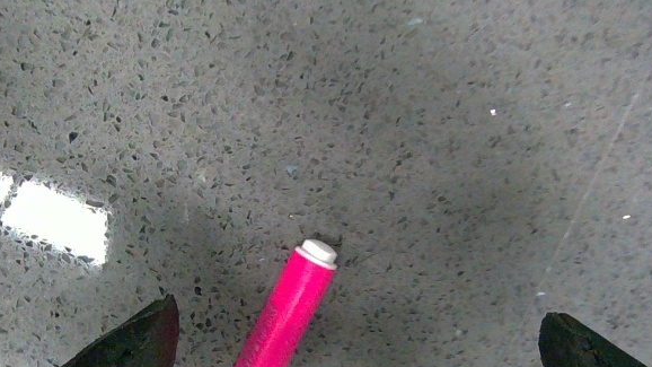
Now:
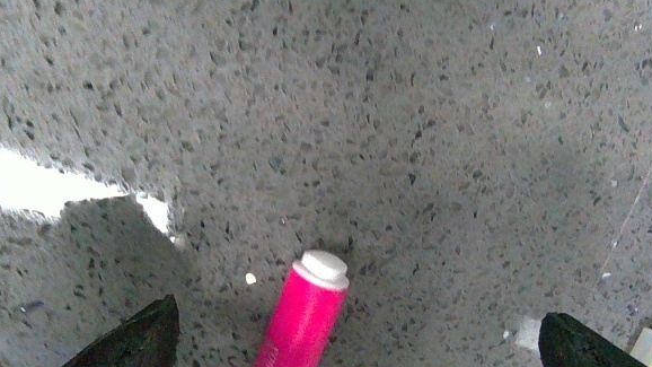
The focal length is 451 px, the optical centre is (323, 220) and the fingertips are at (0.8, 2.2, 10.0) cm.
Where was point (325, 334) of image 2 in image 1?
[313, 308]
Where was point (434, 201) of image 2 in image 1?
[407, 215]
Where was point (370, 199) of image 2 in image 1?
[358, 207]
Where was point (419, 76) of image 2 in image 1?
[402, 119]
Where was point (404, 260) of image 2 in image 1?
[380, 259]
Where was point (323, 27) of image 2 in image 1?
[336, 77]
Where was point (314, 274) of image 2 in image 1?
[311, 255]
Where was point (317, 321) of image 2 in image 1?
[309, 291]
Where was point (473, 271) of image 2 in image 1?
[434, 275]
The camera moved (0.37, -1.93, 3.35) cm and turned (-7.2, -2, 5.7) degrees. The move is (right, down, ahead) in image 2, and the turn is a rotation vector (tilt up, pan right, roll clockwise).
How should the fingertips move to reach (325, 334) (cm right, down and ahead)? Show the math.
Match in image 1: (313, 308)
Lens distortion: small
Corrected for the turn = (313, 308) rotated by (7.2, 2, -5.7) degrees = (335, 250)
Parallax in y = 250 − 334 = -84 px
Pixels from centre = 250 − 220 = 30 px
Depth = (focal length × move down − pixels from centre × move ahead) / parallax = (451 × (-1.93) − 30 × 3.35) / (-84) = (-870.43 − 100.5) / (-84) = -970.93 / (-84) = 11.6 cm
Right of the camera = (x − centre x) × depth / focal length = (325 − 323) × 11.6 / 451 = 0.1 cm
Down from the camera = (y − centre y) × depth / focal length = (334 − 220) × 11.6 / 451 = 2.9 cm
Offset = (right, down, depth) − fingertips = (0.1, 2.9, 11.6) − (0.8, 2.2, 10.0) = (-0.7, 0.7, 1.6) cm
Between the fingers? maybe
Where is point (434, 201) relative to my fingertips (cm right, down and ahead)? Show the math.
Match in image 1: (407, 215)
Lens distortion: small
Corrected for the turn = (407, 215) rotated by (7.2, 2, -5.7) degrees = (421, 148)
Parallax in y = 148 − 201 = -53 px
Pixels from centre = 148 − 220 = -72 px
Depth = (focal length × move down − pixels from centre × move ahead) / parallax = (451 × (-1.93) − (-72) × 3.35) / (-53) = (-870.43 − (-241.2)) / (-53) = -629.23 / (-53) = 11.9 cm
Right of the camera = (x − centre x) × depth / focal length = (434 − 323) × 11.9 / 451 = 2.9 cm
Down from the camera = (y − centre y) × depth / focal length = (201 − 220) × 11.9 / 451 = -0.5 cm
Offset = (right, down, depth) − fingertips = (2.9, -0.5, 11.9) − (0.8, 2.2, 10.0) = (2.1, -2.7, 1.9) cm
Between the fingers? no
